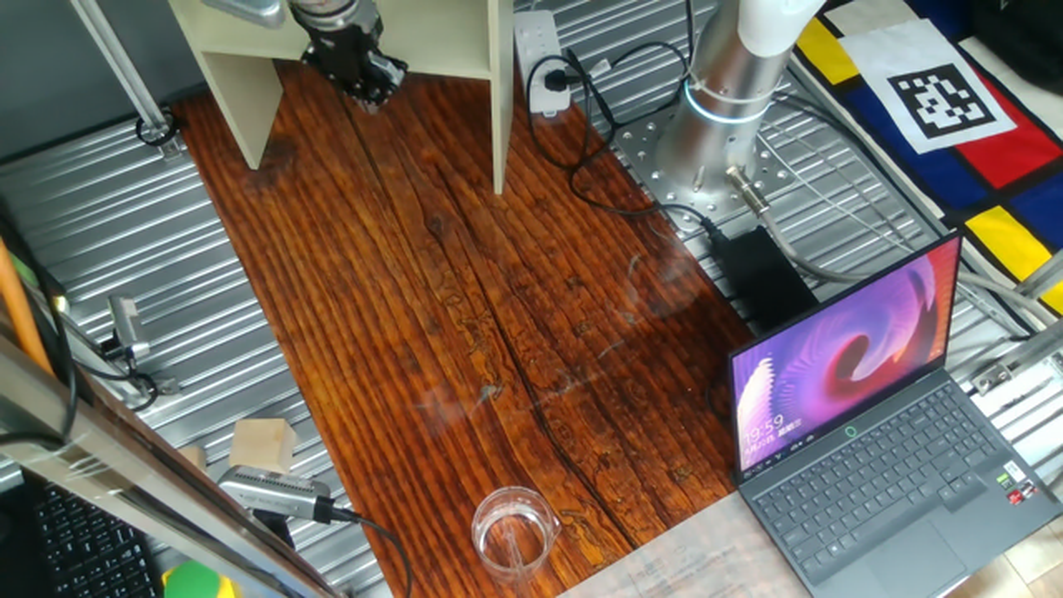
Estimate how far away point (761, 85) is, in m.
1.02
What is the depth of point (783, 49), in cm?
97.3
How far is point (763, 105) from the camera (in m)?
1.07
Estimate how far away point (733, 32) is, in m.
0.95
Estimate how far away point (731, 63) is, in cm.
99.1
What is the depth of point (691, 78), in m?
1.07
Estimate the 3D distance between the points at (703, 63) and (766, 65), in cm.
8.4
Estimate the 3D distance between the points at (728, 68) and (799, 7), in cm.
12.0
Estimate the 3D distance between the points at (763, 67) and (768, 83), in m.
0.04
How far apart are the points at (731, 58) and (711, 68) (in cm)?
3.8
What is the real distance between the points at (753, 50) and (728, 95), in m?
0.08
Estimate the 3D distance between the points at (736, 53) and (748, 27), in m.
0.05
